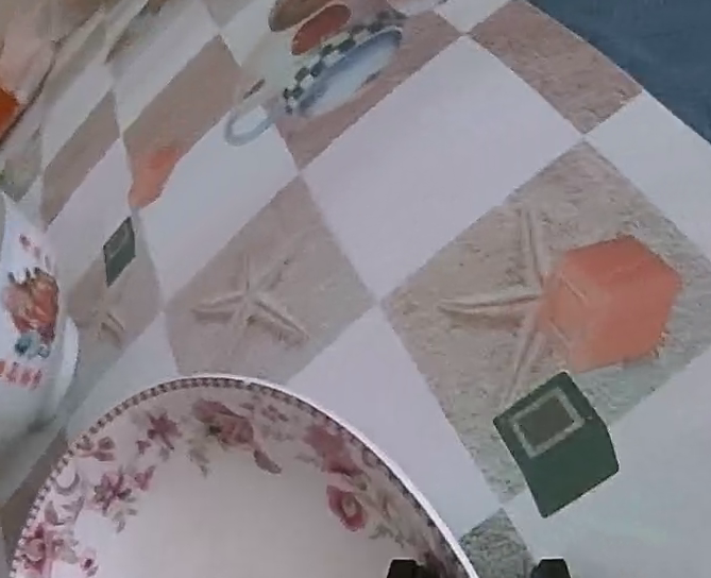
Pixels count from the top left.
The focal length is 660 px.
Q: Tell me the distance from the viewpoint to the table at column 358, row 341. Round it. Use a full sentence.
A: The distance from the camera to the table at column 358, row 341 is 17 centimetres.
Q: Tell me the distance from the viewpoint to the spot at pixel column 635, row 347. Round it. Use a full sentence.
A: The distance from the camera to the spot at pixel column 635, row 347 is 12 centimetres.
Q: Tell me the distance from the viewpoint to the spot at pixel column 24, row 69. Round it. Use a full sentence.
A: The distance from the camera to the spot at pixel column 24, row 69 is 42 centimetres.
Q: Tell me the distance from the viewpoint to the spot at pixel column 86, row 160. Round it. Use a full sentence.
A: The distance from the camera to the spot at pixel column 86, row 160 is 32 centimetres.
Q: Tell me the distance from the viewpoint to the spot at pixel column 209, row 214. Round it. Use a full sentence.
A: The distance from the camera to the spot at pixel column 209, row 214 is 23 centimetres.
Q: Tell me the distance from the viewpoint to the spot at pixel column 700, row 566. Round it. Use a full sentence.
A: The distance from the camera to the spot at pixel column 700, row 566 is 10 centimetres.
